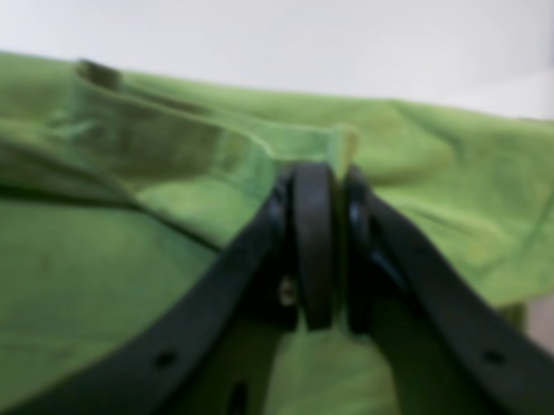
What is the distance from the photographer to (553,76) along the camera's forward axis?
0.577ft

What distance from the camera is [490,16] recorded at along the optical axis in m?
0.18

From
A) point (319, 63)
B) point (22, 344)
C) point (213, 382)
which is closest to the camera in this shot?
point (213, 382)

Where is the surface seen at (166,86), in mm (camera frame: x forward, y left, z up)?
(150, 39, 43)

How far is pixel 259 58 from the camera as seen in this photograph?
172 millimetres

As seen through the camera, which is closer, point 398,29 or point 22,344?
point 22,344

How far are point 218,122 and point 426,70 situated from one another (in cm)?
9.8

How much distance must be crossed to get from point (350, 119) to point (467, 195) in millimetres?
56

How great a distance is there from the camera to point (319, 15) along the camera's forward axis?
0.18 metres

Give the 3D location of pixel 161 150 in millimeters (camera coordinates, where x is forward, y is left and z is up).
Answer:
(145, 39, 20)

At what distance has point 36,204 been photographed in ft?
0.49

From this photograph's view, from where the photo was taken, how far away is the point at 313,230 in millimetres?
90

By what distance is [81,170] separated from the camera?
143 millimetres

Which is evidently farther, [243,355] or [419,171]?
[419,171]

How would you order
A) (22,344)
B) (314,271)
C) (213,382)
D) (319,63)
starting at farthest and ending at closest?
(319,63), (22,344), (314,271), (213,382)

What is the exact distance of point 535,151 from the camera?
0.15m

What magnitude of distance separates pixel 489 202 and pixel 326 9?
0.359ft

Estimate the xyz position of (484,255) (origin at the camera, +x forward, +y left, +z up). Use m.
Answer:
(0.145, -0.081, -0.019)

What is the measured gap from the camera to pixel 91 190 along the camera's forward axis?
147 mm

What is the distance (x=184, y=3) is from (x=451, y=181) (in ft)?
0.44

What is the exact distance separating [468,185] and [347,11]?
0.09 metres

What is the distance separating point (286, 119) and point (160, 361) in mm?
107

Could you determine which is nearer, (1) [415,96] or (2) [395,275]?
(2) [395,275]
